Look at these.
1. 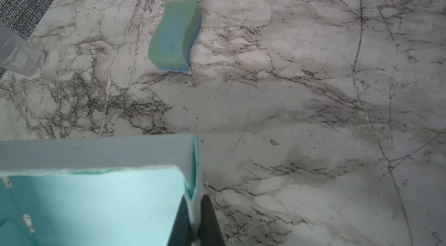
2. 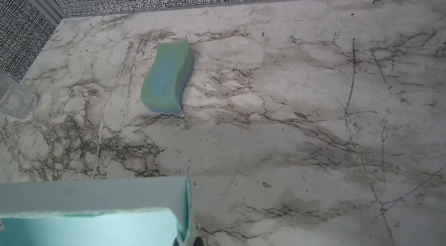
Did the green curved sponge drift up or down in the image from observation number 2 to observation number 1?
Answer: up
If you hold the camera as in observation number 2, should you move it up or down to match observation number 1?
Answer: down
